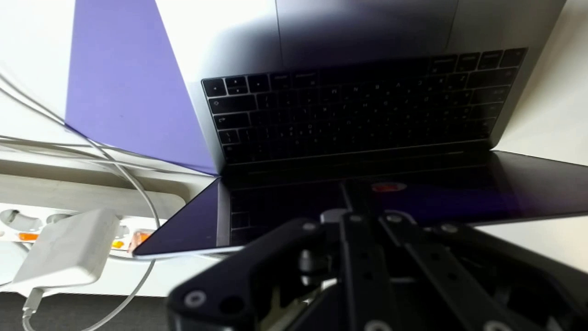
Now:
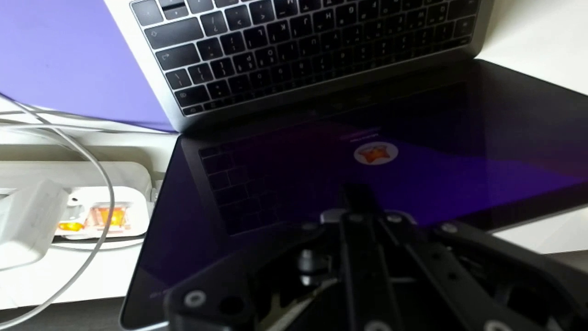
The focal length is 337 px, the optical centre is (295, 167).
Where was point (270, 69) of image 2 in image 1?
[307, 138]
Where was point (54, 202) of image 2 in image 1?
[109, 230]
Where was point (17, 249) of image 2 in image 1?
[78, 273]
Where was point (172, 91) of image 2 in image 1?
[221, 144]
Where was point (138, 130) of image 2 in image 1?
[186, 171]
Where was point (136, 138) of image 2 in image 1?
[182, 176]
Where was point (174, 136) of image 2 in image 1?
[215, 178]
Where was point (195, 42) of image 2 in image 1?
[248, 112]
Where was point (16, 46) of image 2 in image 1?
[100, 99]
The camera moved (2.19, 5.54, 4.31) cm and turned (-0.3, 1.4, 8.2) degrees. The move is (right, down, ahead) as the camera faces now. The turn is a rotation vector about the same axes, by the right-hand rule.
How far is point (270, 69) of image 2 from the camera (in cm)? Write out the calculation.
Same point in image 1: (307, 138)
Lens distortion: small
Without the rotation = (307, 138) rotated by (0.3, -1.4, -8.2) degrees = (294, 135)
Shift in y = 135 − 69 = 66 px
Pixels from centre = 135 − 167 = -32 px
Depth = (focal length × move down − pixels from centre × move ahead) ÷ shift = (337 × 5.54 − (-32) × 4.31) ÷ 66 = (1866.98 − (-137.92)) ÷ 66 = 2004.9 ÷ 66 = 30.4 cm
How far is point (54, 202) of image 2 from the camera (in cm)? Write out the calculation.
Same point in image 1: (109, 230)
Lens distortion: small
Without the rotation = (109, 230) rotated by (0.3, -1.4, -8.2) degrees = (109, 256)
Shift in x = 109 − 54 = 55 px
Pixels from centre = 109 − 295 = -186 px
Depth = (focal length × move right − pixels from centre × move ahead) ÷ shift = (337 × 2.19 − (-186) × 4.31) ÷ 55 = (738.03 − (-801.66)) ÷ 55 = 1539.69 ÷ 55 = 28.0 cm
